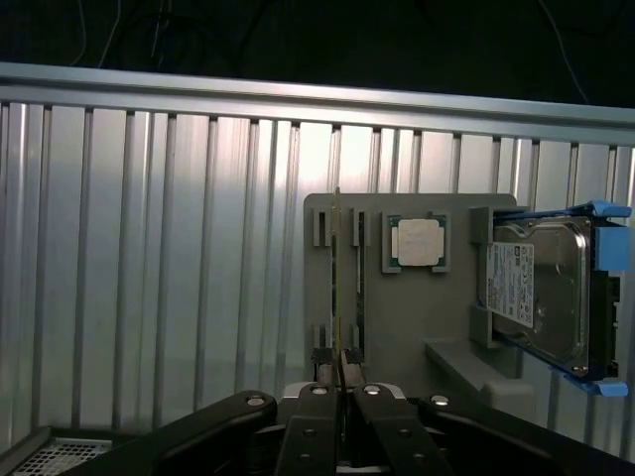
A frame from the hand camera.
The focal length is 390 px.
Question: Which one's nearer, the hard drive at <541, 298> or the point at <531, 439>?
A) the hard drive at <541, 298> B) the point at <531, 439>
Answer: B) the point at <531, 439>

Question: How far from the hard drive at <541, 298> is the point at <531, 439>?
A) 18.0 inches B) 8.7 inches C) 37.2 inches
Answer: B) 8.7 inches

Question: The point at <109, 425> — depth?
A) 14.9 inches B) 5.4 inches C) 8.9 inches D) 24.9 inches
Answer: A) 14.9 inches

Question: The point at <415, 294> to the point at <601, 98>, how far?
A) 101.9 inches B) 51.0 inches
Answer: B) 51.0 inches

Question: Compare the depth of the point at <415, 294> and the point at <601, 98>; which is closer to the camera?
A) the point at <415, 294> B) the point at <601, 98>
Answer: A) the point at <415, 294>

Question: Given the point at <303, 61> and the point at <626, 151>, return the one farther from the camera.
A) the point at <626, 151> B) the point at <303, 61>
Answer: B) the point at <303, 61>

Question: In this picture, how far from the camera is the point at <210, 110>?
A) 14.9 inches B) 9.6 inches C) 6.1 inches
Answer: A) 14.9 inches

